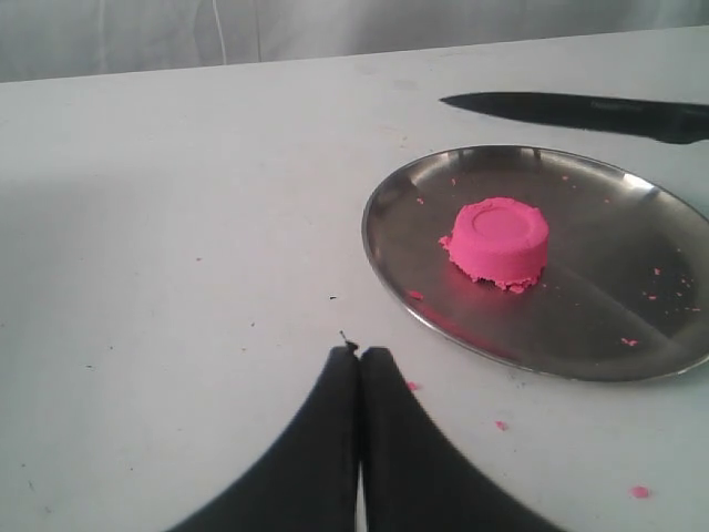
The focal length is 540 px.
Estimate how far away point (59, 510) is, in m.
0.245
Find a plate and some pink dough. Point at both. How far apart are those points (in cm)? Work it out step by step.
Plate: pixel (616, 309), depth: about 35.3 cm
Pink dough: pixel (499, 241), depth: about 36.3 cm
Offset across the image: about 8.4 cm
Depth offset = 36.3 - 35.3 = 1.0 cm
Total distance = sqrt(offset across the image^2 + depth offset^2) = sqrt(8.4^2 + 1.0^2) = 8.5 cm
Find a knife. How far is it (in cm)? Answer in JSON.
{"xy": [668, 122], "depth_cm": 59.1}
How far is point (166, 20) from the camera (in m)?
0.706
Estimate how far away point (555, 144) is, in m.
0.545
